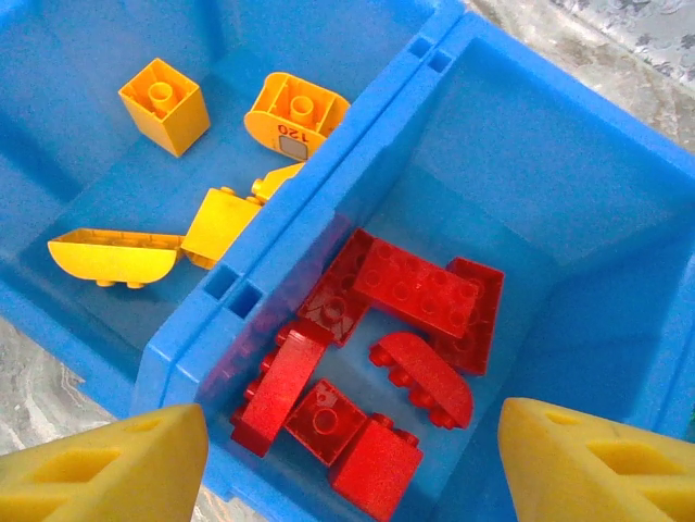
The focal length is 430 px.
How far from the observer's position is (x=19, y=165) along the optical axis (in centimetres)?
21.3

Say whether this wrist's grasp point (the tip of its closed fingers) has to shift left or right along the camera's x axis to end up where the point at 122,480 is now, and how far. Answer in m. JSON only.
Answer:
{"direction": "left", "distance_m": 0.034}

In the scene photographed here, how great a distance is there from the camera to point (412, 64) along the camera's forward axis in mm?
187

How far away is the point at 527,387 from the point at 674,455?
174mm

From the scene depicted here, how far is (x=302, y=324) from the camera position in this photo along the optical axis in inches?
8.62

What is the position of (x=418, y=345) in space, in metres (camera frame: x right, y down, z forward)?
(0.038, 0.045, 0.230)

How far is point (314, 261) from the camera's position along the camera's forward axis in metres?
0.184

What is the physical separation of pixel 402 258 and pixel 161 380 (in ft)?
0.439

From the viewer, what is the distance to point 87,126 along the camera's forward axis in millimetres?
235

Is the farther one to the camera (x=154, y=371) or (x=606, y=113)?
(x=606, y=113)

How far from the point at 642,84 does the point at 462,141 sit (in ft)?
0.734

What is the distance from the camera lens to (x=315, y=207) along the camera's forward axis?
0.526ft

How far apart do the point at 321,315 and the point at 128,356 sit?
0.105 m

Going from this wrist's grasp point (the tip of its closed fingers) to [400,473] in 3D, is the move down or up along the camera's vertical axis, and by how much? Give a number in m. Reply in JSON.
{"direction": "down", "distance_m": 0.070}

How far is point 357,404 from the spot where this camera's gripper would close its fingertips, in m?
0.160

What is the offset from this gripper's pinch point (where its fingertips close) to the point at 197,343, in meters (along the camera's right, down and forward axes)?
(-0.052, -0.008, 0.048)

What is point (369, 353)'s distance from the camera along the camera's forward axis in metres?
0.246

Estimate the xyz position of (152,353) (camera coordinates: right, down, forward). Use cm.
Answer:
(-6.4, 3.0, 13.8)

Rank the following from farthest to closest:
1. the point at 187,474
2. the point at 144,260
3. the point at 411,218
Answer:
1. the point at 411,218
2. the point at 144,260
3. the point at 187,474

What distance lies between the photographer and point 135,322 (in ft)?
0.796

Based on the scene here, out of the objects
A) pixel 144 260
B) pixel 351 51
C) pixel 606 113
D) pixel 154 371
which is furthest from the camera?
pixel 351 51

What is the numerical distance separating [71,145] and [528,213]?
0.888ft

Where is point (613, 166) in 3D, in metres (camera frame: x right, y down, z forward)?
(0.129, -0.046, 0.205)

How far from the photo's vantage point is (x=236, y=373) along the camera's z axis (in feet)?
0.585

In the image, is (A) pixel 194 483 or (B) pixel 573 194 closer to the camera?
(A) pixel 194 483

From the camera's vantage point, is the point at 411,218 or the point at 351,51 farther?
the point at 411,218

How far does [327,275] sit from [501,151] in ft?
0.398
